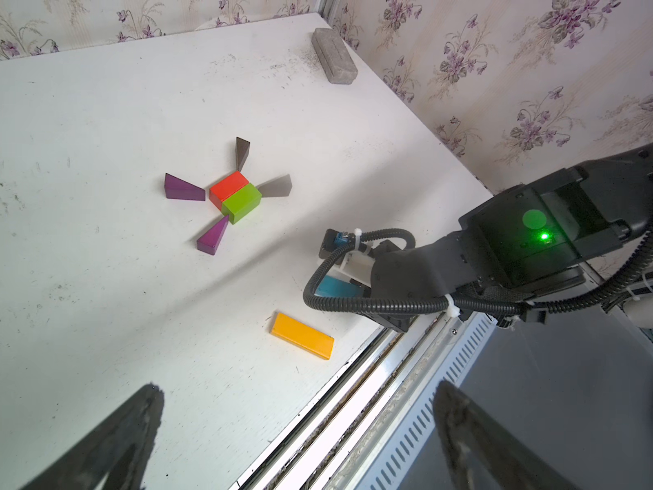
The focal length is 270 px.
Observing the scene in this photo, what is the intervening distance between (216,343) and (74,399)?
158 millimetres

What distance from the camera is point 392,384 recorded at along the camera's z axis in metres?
0.43

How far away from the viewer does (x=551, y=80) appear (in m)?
0.62

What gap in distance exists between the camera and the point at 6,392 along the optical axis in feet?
0.85

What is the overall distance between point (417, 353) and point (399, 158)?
39.6cm

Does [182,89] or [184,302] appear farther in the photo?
[182,89]

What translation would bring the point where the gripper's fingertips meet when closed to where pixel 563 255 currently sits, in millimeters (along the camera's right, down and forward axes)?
(187, -42, 133)

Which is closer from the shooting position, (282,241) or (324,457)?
(324,457)

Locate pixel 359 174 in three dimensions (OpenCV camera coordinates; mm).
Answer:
(66, -139, 583)

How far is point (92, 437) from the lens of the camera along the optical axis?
6.5 cm

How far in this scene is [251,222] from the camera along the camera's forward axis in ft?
1.46

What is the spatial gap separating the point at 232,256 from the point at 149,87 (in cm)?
35.2

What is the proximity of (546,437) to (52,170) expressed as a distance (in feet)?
2.82

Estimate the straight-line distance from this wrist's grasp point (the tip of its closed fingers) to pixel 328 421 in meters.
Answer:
0.33

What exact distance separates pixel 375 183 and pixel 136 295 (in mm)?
466

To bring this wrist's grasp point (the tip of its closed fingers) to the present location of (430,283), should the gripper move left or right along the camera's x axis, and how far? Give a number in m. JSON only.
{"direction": "right", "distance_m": 0.092}

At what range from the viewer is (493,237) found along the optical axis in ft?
0.85

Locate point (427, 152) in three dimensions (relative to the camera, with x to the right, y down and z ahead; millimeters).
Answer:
(241, -210, 698)

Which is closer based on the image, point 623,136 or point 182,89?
point 182,89

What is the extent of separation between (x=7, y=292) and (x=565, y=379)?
87.3 centimetres

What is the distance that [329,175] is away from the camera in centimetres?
55.2

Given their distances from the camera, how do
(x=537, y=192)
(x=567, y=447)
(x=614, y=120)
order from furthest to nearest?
1. (x=614, y=120)
2. (x=567, y=447)
3. (x=537, y=192)

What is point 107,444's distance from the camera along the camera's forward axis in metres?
0.07

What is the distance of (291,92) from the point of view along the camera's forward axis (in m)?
0.61

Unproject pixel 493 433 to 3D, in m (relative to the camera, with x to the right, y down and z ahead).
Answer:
(0.042, 0.045, 0.076)

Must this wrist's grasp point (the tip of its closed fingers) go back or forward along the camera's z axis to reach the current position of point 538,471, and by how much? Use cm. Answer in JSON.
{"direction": "back", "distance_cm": 3.0}

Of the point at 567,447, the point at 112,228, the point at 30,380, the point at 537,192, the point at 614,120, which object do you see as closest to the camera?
the point at 537,192
